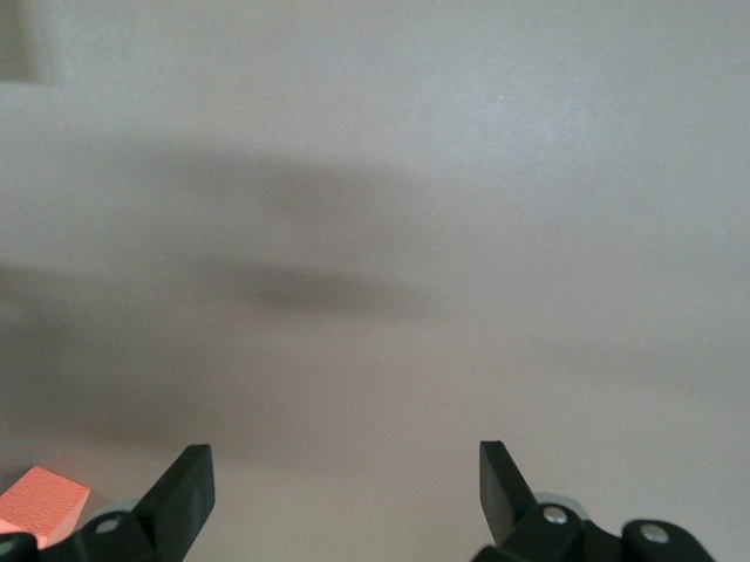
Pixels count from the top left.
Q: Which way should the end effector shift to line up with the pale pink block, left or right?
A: Left
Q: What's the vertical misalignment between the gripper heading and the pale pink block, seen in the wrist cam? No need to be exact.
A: Down 7 inches
